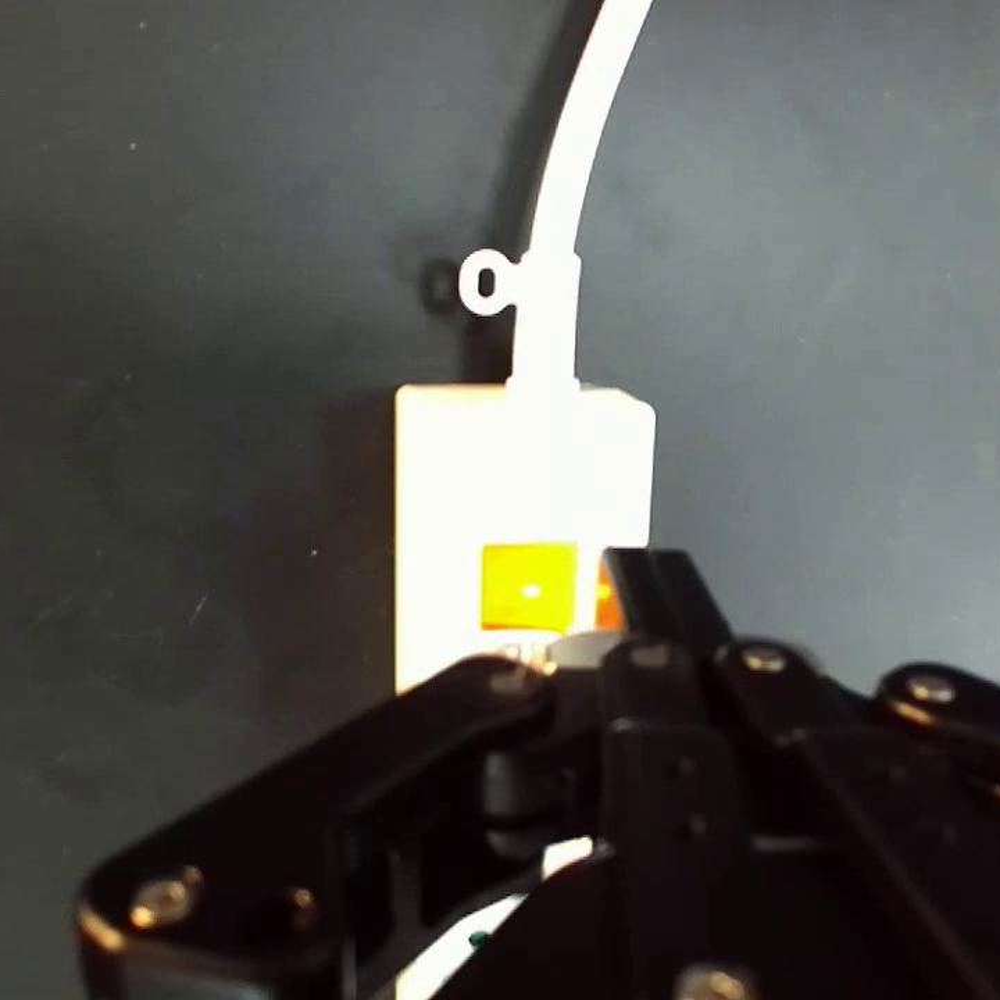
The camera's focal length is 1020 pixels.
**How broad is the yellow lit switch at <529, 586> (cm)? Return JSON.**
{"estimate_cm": 1.9}

